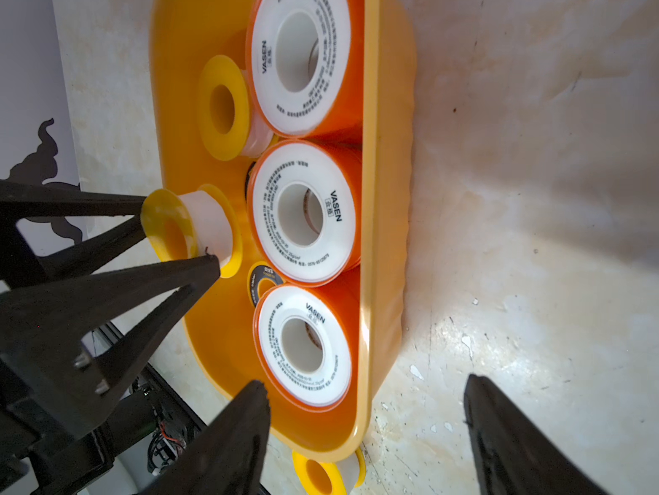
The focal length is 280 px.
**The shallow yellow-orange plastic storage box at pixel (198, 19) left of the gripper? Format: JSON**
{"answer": true}

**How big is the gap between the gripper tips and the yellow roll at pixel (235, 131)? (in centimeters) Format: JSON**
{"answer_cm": 16.1}

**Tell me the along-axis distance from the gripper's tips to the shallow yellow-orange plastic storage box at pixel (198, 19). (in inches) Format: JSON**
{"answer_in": 5.8}

